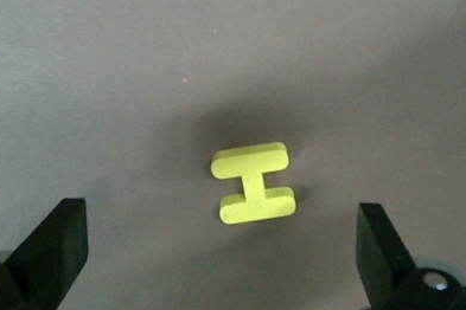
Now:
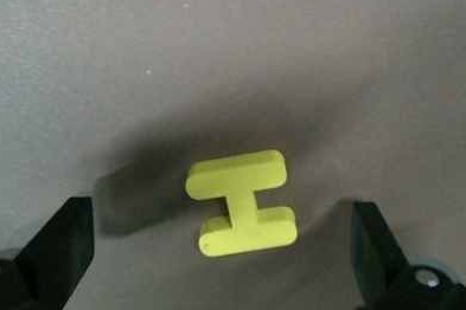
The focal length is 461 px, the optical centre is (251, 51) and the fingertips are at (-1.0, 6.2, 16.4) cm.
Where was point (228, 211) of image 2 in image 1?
[243, 188]
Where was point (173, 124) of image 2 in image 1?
[202, 120]
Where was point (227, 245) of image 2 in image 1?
[241, 215]
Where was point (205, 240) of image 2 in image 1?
[225, 211]
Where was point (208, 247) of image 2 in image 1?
[226, 216]
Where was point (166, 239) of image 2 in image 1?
[194, 208]
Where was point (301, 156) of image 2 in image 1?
[300, 147]
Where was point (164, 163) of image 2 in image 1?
[193, 150]
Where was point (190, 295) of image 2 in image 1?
[211, 254]
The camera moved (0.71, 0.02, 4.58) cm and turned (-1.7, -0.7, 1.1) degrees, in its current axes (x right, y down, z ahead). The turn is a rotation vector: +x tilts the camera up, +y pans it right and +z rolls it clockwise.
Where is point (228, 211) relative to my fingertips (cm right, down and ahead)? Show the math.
Same point in image 1: (243, 188)
Lens distortion: small
Corrected for the turn = (243, 188) rotated by (1.7, 0.7, -1.1) degrees = (251, 173)
Parallax in y = 173 - 211 = -38 px
Pixels from centre = 173 - 51 = 122 px
Depth = (focal length × move down - pixels from centre × move ahead) / parallax = (461 × 0.02 - 122 × 4.58) / (-38) = (9.22 - 558.76) / (-38) = -549.54 / (-38) = 14.5 cm
Right of the camera = (x - centre x) × depth / focal length = (228 - 251) × 14.5 / 461 = -0.7 cm
Down from the camera = (y - centre y) × depth / focal length = (211 - 51) × 14.5 / 461 = 5.0 cm
Offset = (right, down, depth) - fingertips = (-0.7, 5.0, 14.5) - (-1.0, 6.2, 16.4) = (0.3, -1.2, -1.9) cm
If I closed now, would that point be between the fingertips? maybe
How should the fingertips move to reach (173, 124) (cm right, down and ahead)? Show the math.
Same point in image 1: (202, 120)
Lens distortion: small
Corrected for the turn = (202, 120) rotated by (1.7, 0.7, -1.1) degrees = (209, 107)
Parallax in x = 209 - 173 = 36 px
Pixels from centre = 209 - 251 = -42 px
Depth = (focal length × move right - pixels from centre × move ahead) / parallax = (461 × 0.71 - (-42) × 4.58) / 36 = (327.31 - (-192.36)) / 36 = 519.67 / 36 = 14.4 cm
Right of the camera = (x - centre x) × depth / focal length = (173 - 251) × 14.4 / 461 = -2.4 cm
Down from the camera = (y - centre y) × depth / focal length = (124 - 51) × 14.4 / 461 = 2.3 cm
Offset = (right, down, depth) - fingertips = (-2.4, 2.3, 14.4) - (-1.0, 6.2, 16.4) = (-1.4, -3.9, -2.0) cm
If I closed now, would that point be between the fingertips? no
